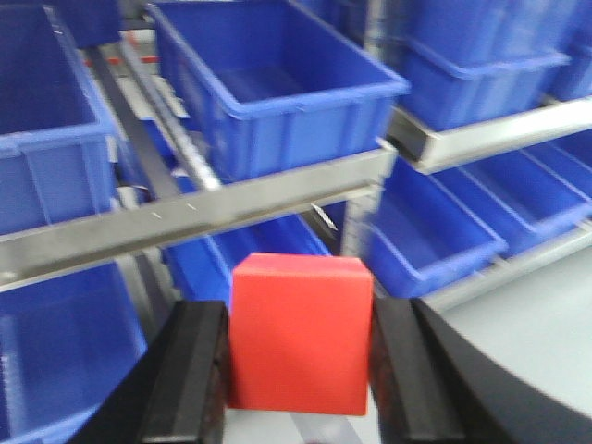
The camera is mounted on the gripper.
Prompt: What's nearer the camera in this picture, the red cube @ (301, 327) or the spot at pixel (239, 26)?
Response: the red cube @ (301, 327)

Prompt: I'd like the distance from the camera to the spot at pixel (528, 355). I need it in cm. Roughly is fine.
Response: 145 centimetres

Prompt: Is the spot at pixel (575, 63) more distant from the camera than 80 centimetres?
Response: yep

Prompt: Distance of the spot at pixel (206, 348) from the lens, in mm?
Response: 100 millimetres

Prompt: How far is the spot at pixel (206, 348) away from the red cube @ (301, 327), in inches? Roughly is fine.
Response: 1 inch

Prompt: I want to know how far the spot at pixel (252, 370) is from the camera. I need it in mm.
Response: 114 millimetres

